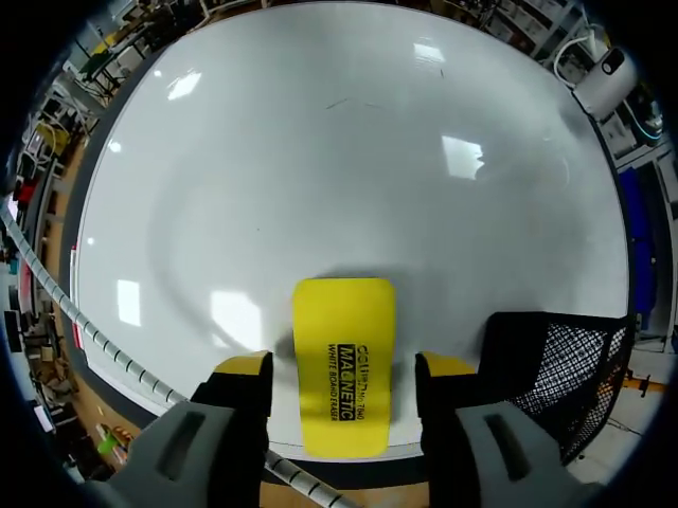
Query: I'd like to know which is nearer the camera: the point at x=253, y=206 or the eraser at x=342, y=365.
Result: The eraser at x=342, y=365
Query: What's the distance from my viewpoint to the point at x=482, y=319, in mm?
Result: About 129 millimetres
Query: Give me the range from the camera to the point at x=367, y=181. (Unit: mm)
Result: About 137 millimetres
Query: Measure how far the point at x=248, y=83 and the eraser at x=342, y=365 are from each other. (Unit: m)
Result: About 0.240 metres
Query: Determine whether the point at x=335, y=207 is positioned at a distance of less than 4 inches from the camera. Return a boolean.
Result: False
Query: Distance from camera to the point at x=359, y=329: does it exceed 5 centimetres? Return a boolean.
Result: True
